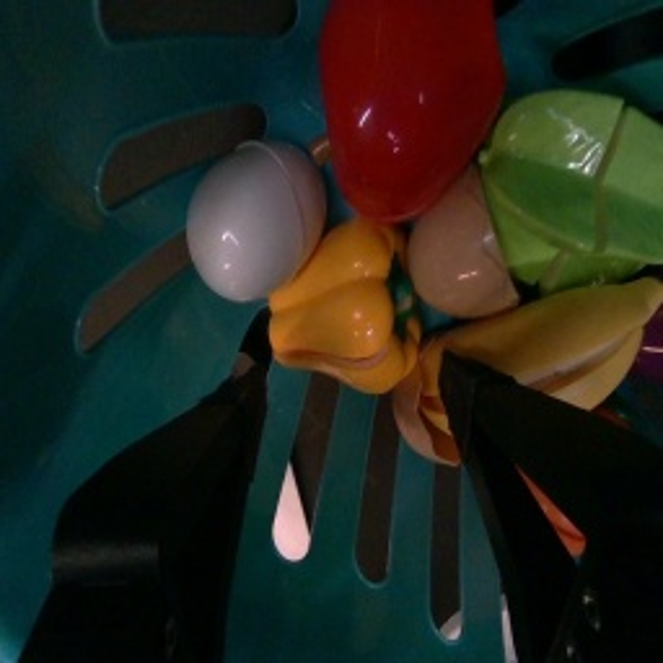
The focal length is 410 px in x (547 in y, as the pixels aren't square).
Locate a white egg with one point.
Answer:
(255, 221)

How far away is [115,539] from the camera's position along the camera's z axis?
7.0cm

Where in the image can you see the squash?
[345, 309]

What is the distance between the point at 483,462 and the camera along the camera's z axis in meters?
0.119

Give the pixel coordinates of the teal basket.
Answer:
(107, 159)

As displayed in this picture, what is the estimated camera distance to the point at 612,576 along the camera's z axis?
0.070 metres

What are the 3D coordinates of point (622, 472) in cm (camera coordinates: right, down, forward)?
(5.4, 2.0, 7.5)

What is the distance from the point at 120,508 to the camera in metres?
0.072

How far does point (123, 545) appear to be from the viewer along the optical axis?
0.228 ft

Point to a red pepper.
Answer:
[407,91]

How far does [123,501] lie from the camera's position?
74mm

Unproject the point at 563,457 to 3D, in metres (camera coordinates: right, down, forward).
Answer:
(0.046, 0.019, 0.081)

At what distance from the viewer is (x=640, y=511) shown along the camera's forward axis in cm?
7.1

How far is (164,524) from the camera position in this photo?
7.1cm
